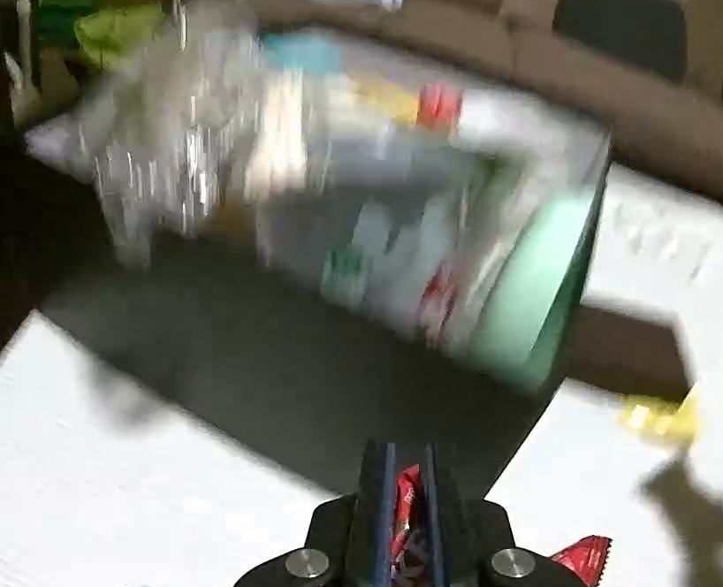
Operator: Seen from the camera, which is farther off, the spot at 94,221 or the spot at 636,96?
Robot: the spot at 636,96
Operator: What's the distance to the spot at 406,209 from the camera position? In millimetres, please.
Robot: The spot at 406,209 sits about 215 mm away.
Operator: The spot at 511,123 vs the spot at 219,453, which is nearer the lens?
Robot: It looks like the spot at 219,453 is nearer.
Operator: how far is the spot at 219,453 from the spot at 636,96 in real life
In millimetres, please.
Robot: They're about 1142 mm apart.
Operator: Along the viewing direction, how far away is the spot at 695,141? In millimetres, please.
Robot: I'd estimate 982 mm.
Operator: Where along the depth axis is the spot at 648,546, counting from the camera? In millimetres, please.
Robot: The depth is 244 mm.
